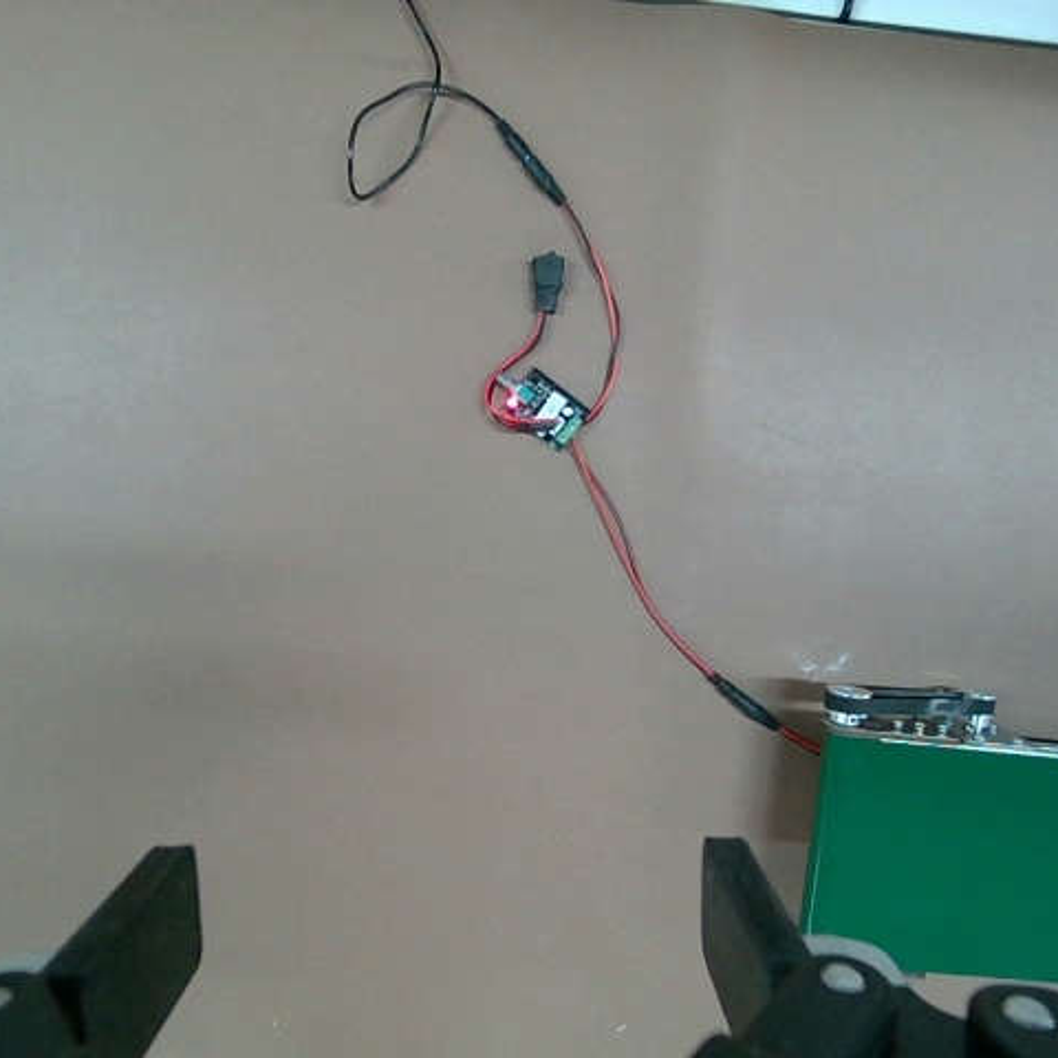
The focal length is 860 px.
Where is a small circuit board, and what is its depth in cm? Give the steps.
Location: (538, 397)
Edge pixels: (517, 386), (575, 432)
Apparent size = sqrt((575 - 517)**2 + (432 - 386)**2) = 74 px
Actual size ~ 5.0 cm
Distance = focal length * actual size / apparent size = 860 * 5.0 / 74 = 58.1 cm
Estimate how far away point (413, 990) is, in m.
0.62
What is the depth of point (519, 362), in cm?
57.9
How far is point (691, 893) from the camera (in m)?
0.61
